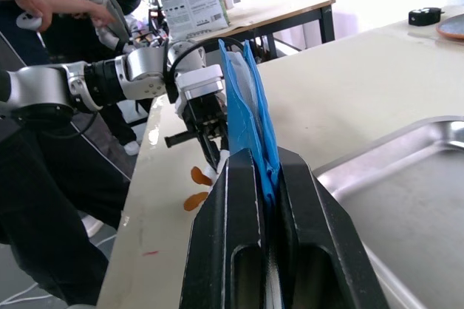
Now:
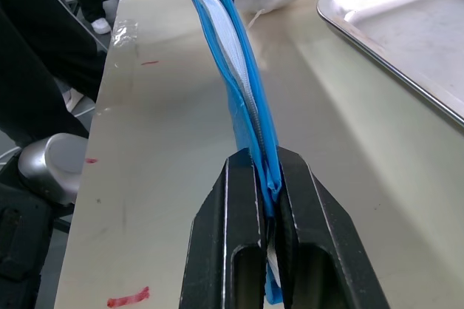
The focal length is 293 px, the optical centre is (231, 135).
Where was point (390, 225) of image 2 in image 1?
out of view
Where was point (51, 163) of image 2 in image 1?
out of view
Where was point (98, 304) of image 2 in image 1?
out of view
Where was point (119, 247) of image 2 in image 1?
out of view
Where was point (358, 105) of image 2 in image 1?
out of view
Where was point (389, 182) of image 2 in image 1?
out of view
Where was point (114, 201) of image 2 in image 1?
out of view
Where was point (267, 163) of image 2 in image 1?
on the gripper
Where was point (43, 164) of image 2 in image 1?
out of view
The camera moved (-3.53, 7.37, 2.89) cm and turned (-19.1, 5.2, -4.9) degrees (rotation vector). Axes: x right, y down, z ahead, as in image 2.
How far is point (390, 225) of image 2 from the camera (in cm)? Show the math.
Match in image 1: out of view, so can't triangulate
Depth by eye ≈ 13.2 cm
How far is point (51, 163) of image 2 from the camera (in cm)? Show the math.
Match in image 1: out of view, so can't triangulate
Depth by eye ≈ 34.6 cm
